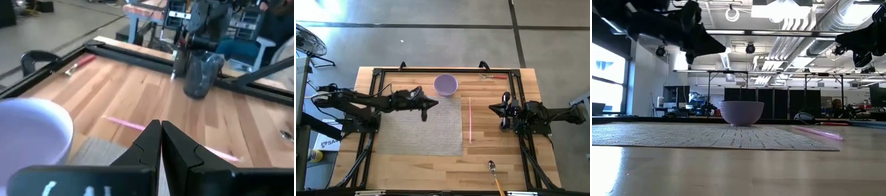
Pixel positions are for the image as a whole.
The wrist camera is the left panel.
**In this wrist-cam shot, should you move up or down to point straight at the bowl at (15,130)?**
I'd say down.

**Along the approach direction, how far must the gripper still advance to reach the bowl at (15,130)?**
It's 15.7 cm.

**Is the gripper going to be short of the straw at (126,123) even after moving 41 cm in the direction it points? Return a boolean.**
False

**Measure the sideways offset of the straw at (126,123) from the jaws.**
Best guess: 5.8 cm left.

